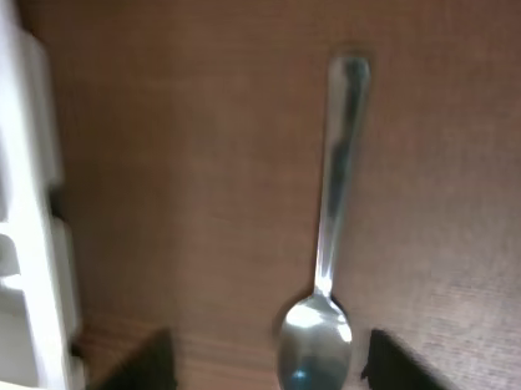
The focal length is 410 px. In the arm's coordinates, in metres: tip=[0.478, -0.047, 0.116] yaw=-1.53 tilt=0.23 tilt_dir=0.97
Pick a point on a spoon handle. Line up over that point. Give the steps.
Spoon handle: pixel (348, 77)
Where the gripper would land: (313, 201)
Gap right in the image ~ 0.015 m
Gap up in the image ~ 0.061 m
Image right, in the arm's axes = (cos(yaw), sin(yaw)) = (cos(-1.53), sin(-1.53)) = (0.041, -0.999)
Image up, in the arm's axes = (-sin(yaw), cos(yaw)) = (0.999, 0.041)
Move = gap right * image right + gap up * image up = 0.015 * (0.041, -0.999) + 0.061 * (0.999, 0.041) = (0.062, -0.012) m
Target = tip + move = (0.478, -0.047) + (0.062, -0.012) = (0.540, -0.059) m
Length of the move = sqrt(0.062**2 + (-0.012)**2) = 0.063 m
Lined up already (within 0.02 m)? 0.063 >= 0.02, so no
